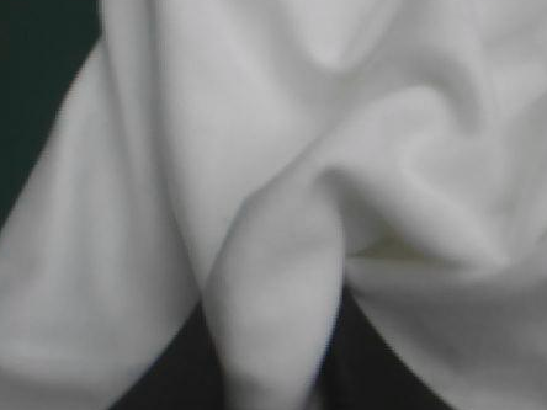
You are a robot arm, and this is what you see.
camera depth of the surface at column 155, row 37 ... 0.14 metres.
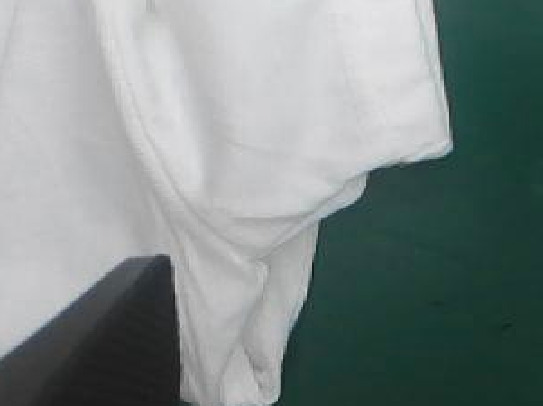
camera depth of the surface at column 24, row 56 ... 0.26 metres.
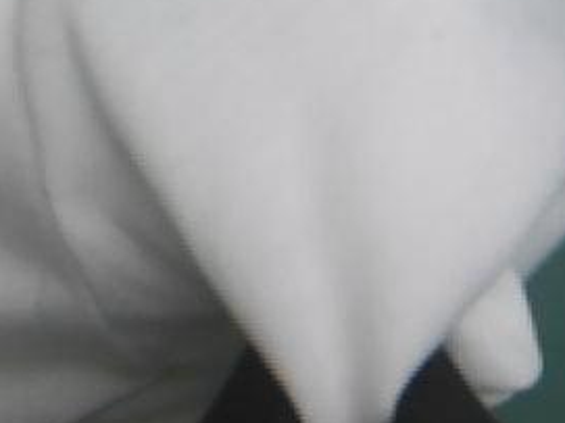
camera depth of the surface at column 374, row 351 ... 0.11 metres.
